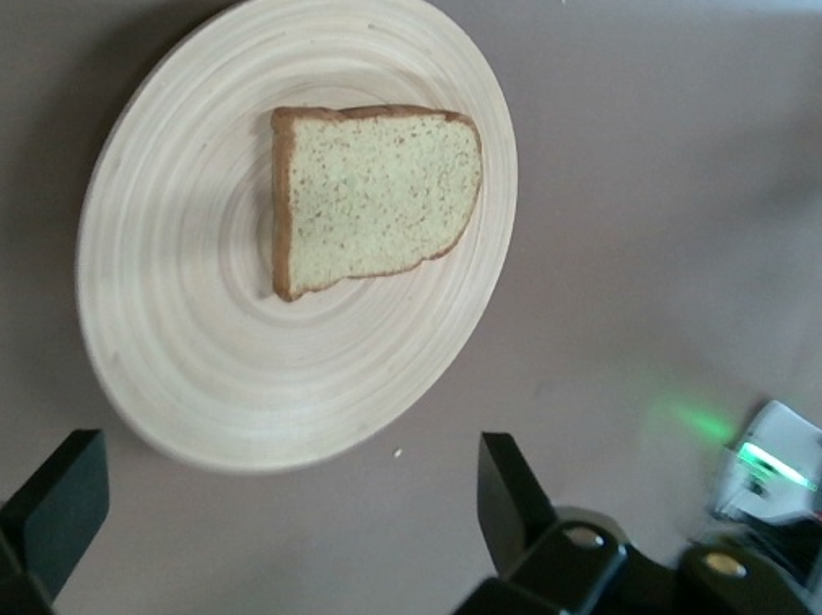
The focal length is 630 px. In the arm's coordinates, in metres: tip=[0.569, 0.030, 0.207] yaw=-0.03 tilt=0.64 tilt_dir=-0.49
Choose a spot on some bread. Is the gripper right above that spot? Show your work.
Bread: at (376, 184)
Going straight down, the gripper lands at: (106, 259)
Offset right in the picture ≈ 0.161 m
Offset up in the picture ≈ 0.010 m
Picture right, in the arm's axes = (cos(yaw), sin(yaw)) = (cos(-0.03), sin(-0.03)) = (1.000, -0.030)
Picture up, in the arm's axes = (-sin(yaw), cos(yaw)) = (0.030, 1.000)
Move = offset right × picture right + offset up × picture up = 0.161 × (1.000, -0.030) + 0.010 × (0.030, 1.000) = (0.161, 0.005) m
Goal = tip + move = (0.569, 0.030) + (0.161, 0.005) = (0.730, 0.035) m
Distance to move = √(0.161² + 0.005²) = 0.161 m
Lined up (within 0.02 m)? 0.161 ≥ 0.02, so no
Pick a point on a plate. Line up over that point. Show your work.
Plate: at (235, 378)
Going straight down, the gripper lands at: (106, 259)
Offset right in the picture ≈ 0.067 m
Offset up in the picture ≈ -0.100 m
Picture right, in the arm's axes = (cos(yaw), sin(yaw)) = (cos(-0.03), sin(-0.03)) = (1.000, -0.030)
Picture up, in the arm's axes = (-sin(yaw), cos(yaw)) = (0.030, 1.000)
Move = offset right × picture right + offset up × picture up = 0.067 × (1.000, -0.030) + (-0.100) × (0.030, 1.000) = (0.064, -0.102) m
Goal = tip + move = (0.569, 0.030) + (0.064, -0.102) = (0.633, -0.072) m
Distance to move = √(0.064² + (-0.102)²) = 0.120 m
Lined up already (within 0.02 m)? 0.120 ≥ 0.02, so no
